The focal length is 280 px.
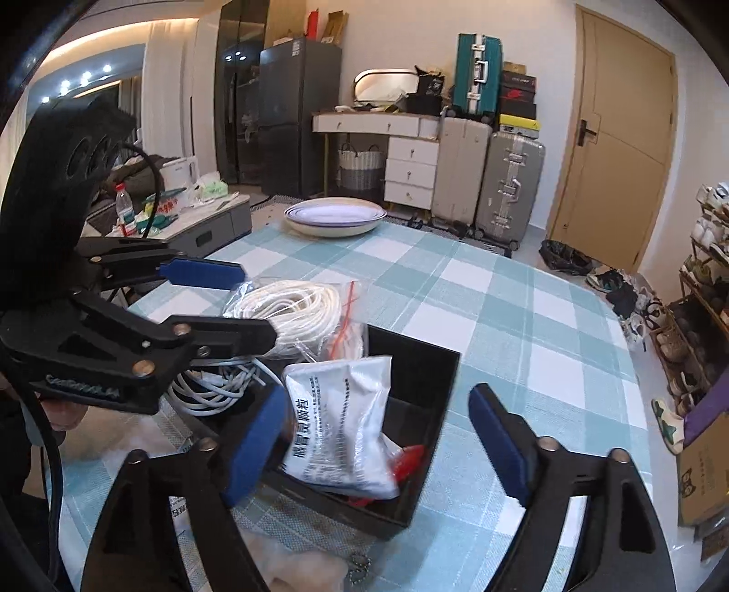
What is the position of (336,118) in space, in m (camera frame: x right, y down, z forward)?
(-0.303, -1.415, 1.634)

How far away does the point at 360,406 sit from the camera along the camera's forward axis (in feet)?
0.437

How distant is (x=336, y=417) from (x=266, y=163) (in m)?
2.550

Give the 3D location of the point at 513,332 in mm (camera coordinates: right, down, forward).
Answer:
(166, 21, 316)

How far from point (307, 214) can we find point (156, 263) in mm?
428

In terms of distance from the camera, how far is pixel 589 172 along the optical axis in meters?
1.425

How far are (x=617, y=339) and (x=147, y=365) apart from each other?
518 millimetres

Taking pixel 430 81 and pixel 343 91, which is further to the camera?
pixel 343 91

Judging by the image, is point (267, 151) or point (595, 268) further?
point (267, 151)

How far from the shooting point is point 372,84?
5.590ft

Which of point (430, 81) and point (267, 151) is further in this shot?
point (267, 151)

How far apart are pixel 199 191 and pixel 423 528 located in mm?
1334

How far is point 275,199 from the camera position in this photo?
2.088 metres

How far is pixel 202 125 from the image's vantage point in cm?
211.5

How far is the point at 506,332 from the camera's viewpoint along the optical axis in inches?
12.41

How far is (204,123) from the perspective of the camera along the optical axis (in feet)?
6.872

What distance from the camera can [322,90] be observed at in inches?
66.97
